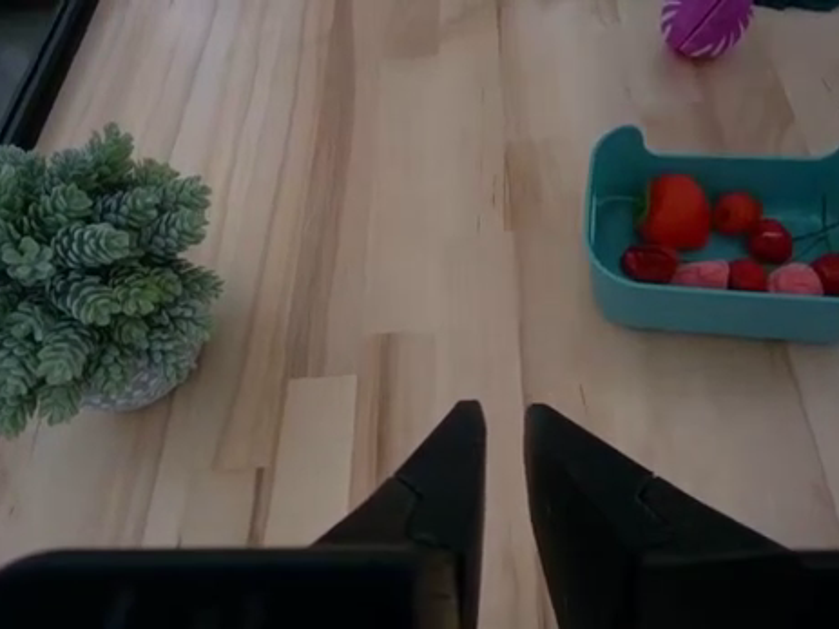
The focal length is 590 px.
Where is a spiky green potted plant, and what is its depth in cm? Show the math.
Position in the image: (58, 298)
Edges: (19, 149), (76, 411)
Size in pixels = sqrt((76 - 19)^2 + (411 - 149)^2) = 268 px
True size: about 12.1 cm
Distance = focal length * true size / size in pixels = 590 * 12.1 / 268 = 26.6 cm
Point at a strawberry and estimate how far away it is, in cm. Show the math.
Position in the image: (675, 218)
Edges: (674, 174), (674, 247)
Size in pixels = 247 - 174 = 73 px
True size: about 4.0 cm
Distance = focal length * true size / size in pixels = 590 * 4.0 / 73 = 32.3 cm
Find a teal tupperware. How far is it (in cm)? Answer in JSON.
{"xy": [836, 193], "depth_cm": 31.2}
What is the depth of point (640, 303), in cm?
28.7
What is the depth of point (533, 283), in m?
0.34
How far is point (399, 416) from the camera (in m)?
0.32
